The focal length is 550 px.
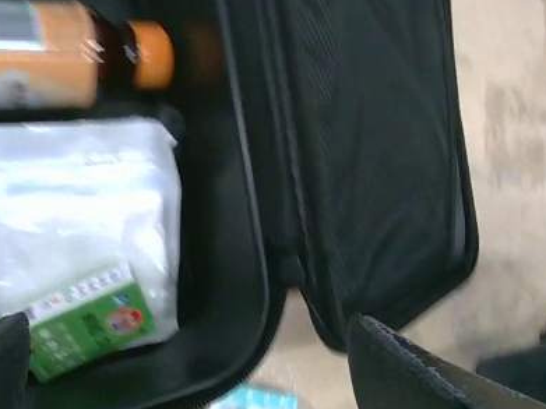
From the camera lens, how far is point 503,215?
43.0cm

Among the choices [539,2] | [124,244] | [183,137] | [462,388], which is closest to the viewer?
[462,388]

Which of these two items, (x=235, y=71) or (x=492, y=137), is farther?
(x=492, y=137)

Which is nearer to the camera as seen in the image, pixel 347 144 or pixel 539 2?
pixel 347 144

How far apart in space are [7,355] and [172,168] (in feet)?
0.432

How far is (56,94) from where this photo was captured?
8.80 inches

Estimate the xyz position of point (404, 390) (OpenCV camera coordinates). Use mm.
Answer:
(26, 37, 108)

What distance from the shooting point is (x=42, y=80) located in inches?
8.52

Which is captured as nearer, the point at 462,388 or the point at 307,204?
the point at 462,388

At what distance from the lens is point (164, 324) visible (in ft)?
0.854

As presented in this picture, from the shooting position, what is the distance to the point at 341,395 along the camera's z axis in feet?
1.111

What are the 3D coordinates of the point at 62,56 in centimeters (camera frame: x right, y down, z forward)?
(-8.6, -6.0, 21.8)

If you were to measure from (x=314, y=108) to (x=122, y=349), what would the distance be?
5.61 inches

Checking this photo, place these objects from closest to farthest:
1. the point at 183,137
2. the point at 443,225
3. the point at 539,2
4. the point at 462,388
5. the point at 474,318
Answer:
the point at 462,388
the point at 183,137
the point at 443,225
the point at 474,318
the point at 539,2

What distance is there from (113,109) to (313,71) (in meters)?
0.094

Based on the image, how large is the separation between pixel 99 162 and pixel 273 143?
74 millimetres

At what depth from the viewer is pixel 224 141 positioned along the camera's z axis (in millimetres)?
233

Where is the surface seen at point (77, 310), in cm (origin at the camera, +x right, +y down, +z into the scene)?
(-7.9, 4.3, 21.0)

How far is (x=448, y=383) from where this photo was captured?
98 millimetres

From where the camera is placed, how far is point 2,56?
0.671 ft

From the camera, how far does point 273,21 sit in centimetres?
22.2

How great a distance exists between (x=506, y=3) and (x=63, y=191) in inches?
15.07

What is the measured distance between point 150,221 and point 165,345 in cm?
6.8
